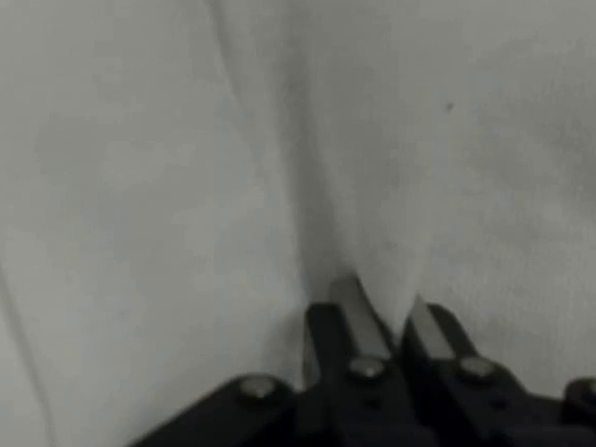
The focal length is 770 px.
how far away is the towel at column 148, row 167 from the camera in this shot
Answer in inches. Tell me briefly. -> It's 6.5 inches away.
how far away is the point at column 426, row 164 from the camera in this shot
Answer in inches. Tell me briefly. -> It's 6.6 inches away.
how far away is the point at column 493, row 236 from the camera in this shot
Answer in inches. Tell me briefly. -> It's 6.7 inches away.
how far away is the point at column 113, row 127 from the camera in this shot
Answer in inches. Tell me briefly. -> It's 6.4 inches away.
